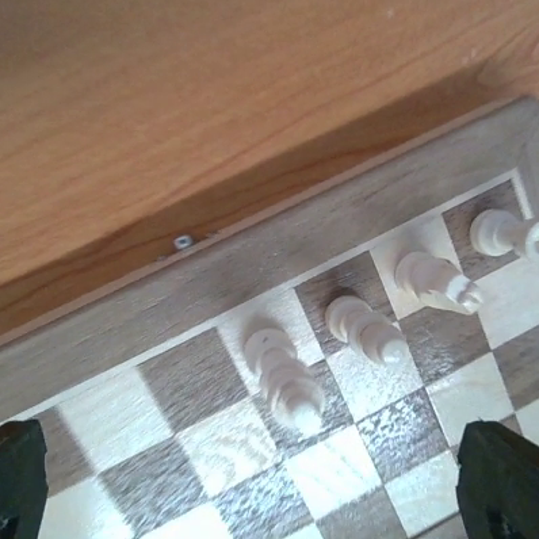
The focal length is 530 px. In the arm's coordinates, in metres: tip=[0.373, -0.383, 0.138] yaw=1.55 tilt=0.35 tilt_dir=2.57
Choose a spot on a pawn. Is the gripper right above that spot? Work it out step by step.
Pawn: at (291, 392)
Spot straight below the gripper: (202, 326)
Error right in the picture ~ 0.019 m
Error up in the picture ~ -0.007 m
Picture right, in the arm's axes = (cos(yaw), sin(yaw)) = (cos(1.55), sin(1.55)) = (0.021, 1.000)
Picture up, in the arm's axes = (-sin(yaw), cos(yaw)) = (-1.000, 0.021)
Move = error right * picture right + error up * picture up = 0.019 * (0.021, 1.000) + (-0.007) * (-1.000, 0.021) = (0.007, 0.019) m
Goal = tip + move = (0.373, -0.383) + (0.007, 0.019) = (0.380, -0.364) m
Distance to move = sqrt(0.007**2 + 0.019**2) = 0.02025 m
Lined up (within 0.02 m)? 0.02025 >= 0.02, so no
